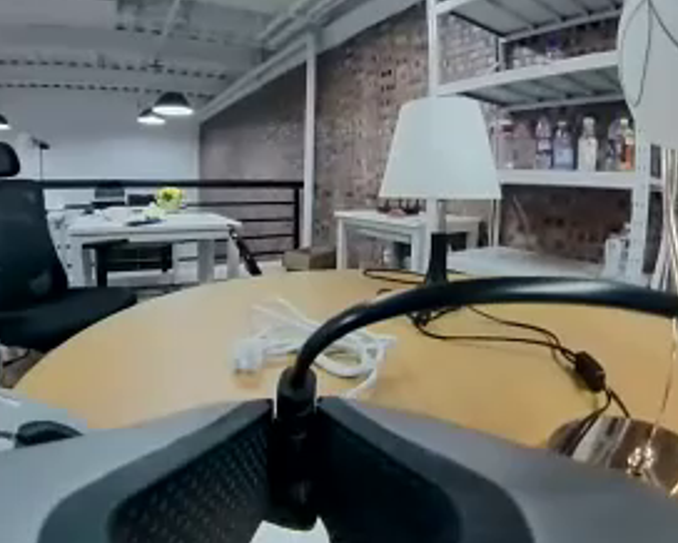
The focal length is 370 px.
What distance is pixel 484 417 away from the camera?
1.115ft

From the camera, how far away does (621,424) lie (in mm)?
271

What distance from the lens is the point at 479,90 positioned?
1.433m

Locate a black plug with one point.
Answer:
[287, 467]

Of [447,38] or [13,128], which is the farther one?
[13,128]

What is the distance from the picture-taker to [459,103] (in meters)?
0.531

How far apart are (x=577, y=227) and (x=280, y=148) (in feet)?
10.163

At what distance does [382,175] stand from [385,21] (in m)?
1.177

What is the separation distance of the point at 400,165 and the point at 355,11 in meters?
2.850

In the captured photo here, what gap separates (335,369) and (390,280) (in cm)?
43.8

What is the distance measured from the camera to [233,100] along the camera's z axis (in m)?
4.665

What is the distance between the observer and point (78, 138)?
393.9cm

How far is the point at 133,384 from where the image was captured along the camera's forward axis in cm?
35.6

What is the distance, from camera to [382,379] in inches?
16.05

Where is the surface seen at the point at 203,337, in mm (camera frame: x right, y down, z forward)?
(-180, 92, 485)

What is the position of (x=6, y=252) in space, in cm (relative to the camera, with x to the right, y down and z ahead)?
(-123.0, -3.2, 109.6)

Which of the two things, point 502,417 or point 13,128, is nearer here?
point 502,417

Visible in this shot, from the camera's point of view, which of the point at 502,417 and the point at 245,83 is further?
the point at 245,83
